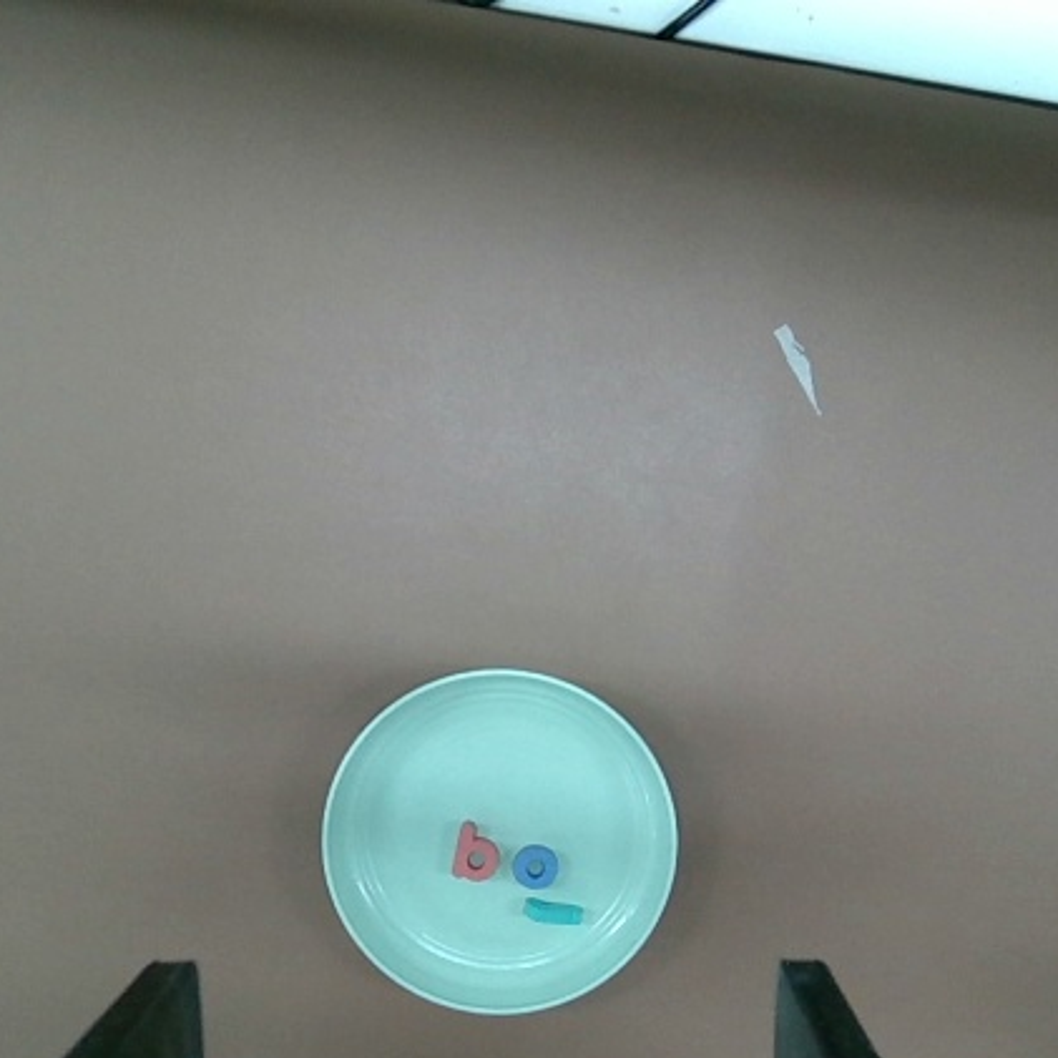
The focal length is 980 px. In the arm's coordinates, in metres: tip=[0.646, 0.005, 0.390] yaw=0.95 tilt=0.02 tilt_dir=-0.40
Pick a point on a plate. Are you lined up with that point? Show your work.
Plate: at (498, 828)
Spot straight below the gripper: (533, 648)
Error right in the image ~ -0.021 m
Error up in the image ~ -0.103 m
Image right, in the arm's axes = (cos(yaw), sin(yaw)) = (cos(0.95), sin(0.95)) = (0.582, 0.813)
Image up, in the arm's axes = (-sin(yaw), cos(yaw)) = (-0.813, 0.582)
Move = error right * image right + error up * image up = -0.021 * (0.582, 0.813) + (-0.103) * (-0.813, 0.582) = (0.072, -0.077) m
Goal = tip + move = (0.646, 0.005) + (0.072, -0.077) = (0.718, -0.072) m
Length of the move = sqrt(0.072**2 + (-0.077)**2) = 0.105 m
Lined up (within 0.02 m)? 0.105 >= 0.02, so no
